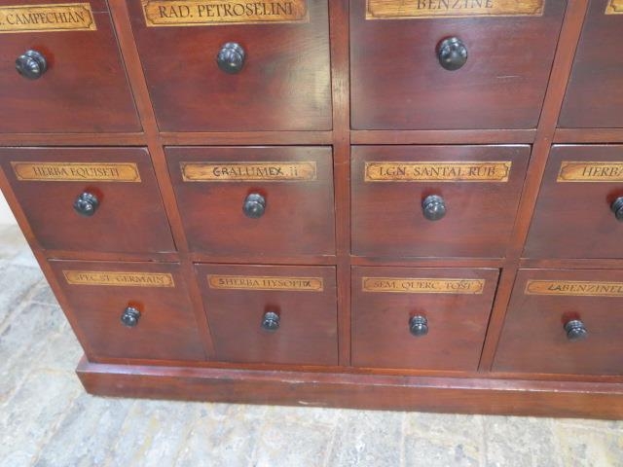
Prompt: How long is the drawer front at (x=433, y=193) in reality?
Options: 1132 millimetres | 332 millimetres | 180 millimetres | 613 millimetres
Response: 180 millimetres

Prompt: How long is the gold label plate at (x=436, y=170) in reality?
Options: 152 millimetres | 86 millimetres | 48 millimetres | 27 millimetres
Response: 152 millimetres

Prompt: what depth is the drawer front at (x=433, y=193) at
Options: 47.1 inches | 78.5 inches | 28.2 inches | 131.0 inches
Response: 28.2 inches

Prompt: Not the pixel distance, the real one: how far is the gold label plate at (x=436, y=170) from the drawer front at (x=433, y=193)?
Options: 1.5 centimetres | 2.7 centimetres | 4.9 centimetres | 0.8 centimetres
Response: 2.7 centimetres

